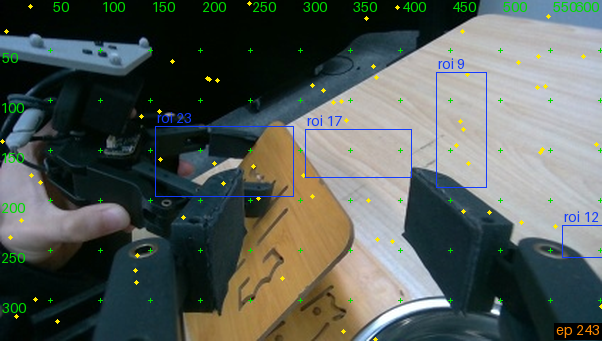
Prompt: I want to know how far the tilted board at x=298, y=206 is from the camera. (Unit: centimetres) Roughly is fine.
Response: 19 cm

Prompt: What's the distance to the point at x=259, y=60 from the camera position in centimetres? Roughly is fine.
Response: 131 cm

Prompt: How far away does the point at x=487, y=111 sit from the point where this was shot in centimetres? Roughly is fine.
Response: 32 cm

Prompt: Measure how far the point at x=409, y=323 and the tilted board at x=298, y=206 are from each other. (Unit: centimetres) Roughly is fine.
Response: 9 cm

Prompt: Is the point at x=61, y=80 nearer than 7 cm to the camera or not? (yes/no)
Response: No

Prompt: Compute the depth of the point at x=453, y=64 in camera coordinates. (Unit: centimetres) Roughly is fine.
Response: 39 cm

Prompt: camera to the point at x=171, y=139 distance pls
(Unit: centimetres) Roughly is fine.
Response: 23 cm

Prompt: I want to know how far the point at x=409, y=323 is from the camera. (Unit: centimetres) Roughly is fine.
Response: 16 cm

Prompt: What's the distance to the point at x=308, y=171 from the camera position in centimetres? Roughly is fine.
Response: 19 cm

